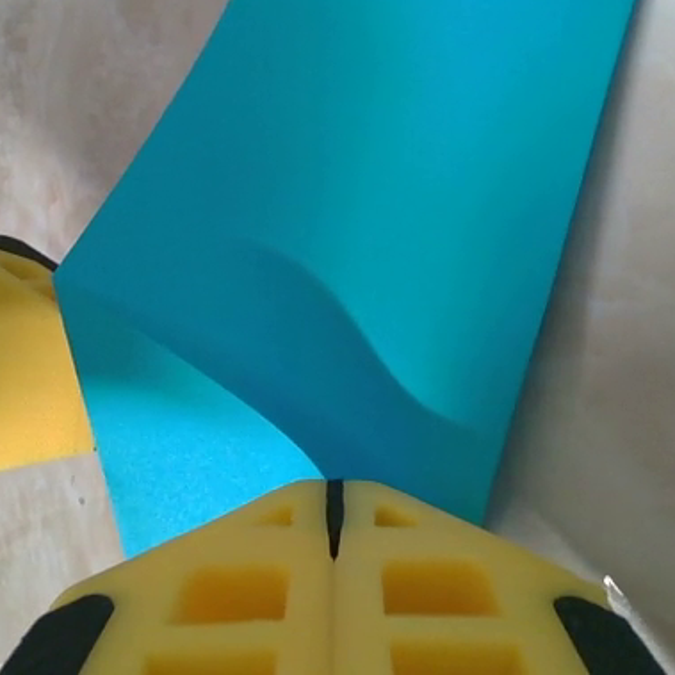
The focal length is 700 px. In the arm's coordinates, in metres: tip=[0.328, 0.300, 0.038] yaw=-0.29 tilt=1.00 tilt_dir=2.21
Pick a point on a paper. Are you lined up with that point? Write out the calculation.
Paper: pixel (440, 141)
Where the gripper would land, going straight down: (429, 497)
Gap right in the picture ≈ 0.003 m
Gap up in the picture ≈ 0.053 m
Picture right, in the arm's axes = (cos(yaw), sin(yaw)) = (cos(-0.29), sin(-0.29)) = (0.958, -0.286)
Picture up, in the arm's axes = (-sin(yaw), cos(yaw)) = (0.286, 0.958)
Move = gap right × picture right + gap up × picture up = 0.003 × (0.958, -0.286) + 0.053 × (0.286, 0.958) = (0.018, 0.050) m
Goal = tip + move = (0.328, 0.300) + (0.018, 0.050) = (0.346, 0.350) m
Length of the move = √(0.018² + 0.050²) = 0.053 m
Lined up (within 0.02 m)? 0.053 ≥ 0.02, so no
